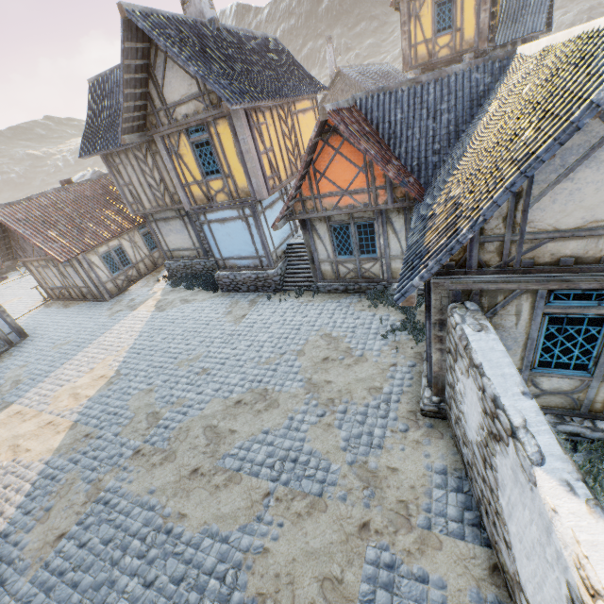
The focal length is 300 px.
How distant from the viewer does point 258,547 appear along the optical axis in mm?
5520

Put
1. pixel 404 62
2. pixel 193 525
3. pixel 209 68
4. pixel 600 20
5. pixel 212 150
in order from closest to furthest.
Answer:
pixel 600 20, pixel 193 525, pixel 209 68, pixel 212 150, pixel 404 62

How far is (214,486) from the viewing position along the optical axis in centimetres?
668

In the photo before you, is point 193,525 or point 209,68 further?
point 209,68

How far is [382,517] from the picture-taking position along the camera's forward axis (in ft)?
17.9

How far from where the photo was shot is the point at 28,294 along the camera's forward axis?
871 inches

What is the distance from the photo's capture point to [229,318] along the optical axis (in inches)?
496

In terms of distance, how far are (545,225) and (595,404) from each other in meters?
3.65

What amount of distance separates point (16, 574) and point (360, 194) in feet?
39.6

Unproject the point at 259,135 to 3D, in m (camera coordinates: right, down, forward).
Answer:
(-1.57, -6.08, 11.02)

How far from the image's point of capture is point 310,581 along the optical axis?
4949 mm

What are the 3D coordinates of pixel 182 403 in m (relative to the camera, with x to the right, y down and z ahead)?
(-3.59, 3.05, 9.07)

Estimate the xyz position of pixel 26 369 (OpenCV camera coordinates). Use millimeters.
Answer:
(-11842, 2905, 13000)

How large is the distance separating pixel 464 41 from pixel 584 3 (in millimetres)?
89128

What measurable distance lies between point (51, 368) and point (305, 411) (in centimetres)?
1156

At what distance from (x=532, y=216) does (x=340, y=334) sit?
646 centimetres

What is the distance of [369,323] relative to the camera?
33.4 feet

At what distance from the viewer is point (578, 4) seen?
2611 inches

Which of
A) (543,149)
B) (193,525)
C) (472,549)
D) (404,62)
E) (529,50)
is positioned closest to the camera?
(543,149)

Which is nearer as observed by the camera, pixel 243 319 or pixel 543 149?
pixel 543 149

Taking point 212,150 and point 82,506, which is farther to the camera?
point 212,150

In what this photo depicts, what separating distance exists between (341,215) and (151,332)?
30.8ft

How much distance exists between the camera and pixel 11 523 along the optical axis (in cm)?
709
